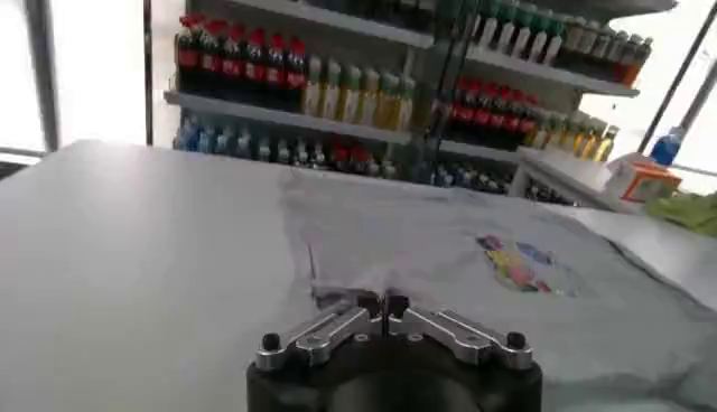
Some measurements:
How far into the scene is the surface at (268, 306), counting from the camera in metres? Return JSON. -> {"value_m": 0.33}
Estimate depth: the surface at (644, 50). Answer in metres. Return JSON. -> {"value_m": 1.53}
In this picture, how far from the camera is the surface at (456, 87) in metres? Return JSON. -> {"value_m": 1.44}
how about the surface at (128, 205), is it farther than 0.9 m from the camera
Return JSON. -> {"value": false}
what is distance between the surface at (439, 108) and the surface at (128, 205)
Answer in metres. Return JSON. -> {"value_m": 1.12}
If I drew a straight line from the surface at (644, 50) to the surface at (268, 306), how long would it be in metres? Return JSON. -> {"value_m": 1.90}
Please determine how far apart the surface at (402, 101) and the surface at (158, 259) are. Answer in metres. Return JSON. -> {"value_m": 1.20}
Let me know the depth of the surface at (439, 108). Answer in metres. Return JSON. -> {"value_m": 1.33}
